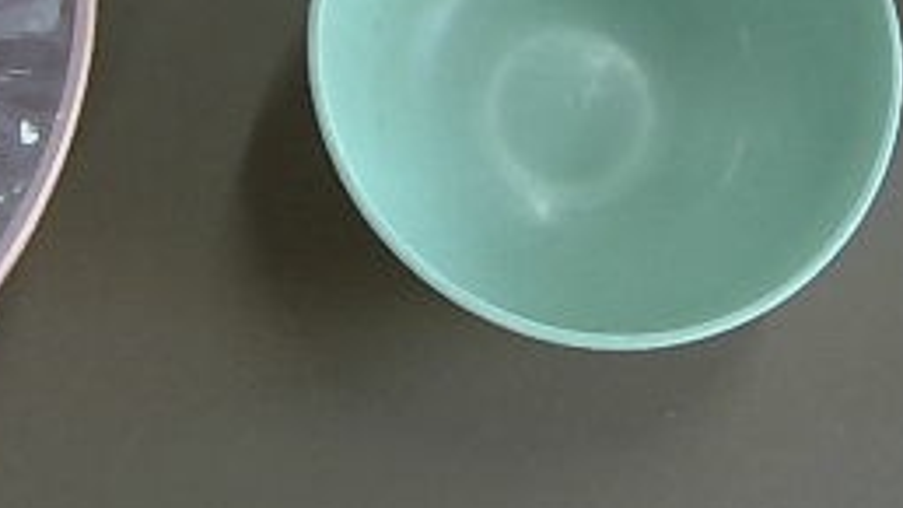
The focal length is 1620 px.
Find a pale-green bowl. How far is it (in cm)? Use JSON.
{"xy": [607, 68], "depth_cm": 40.8}
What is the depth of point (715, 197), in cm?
39.3
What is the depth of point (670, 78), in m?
0.408
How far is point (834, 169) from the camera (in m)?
0.371
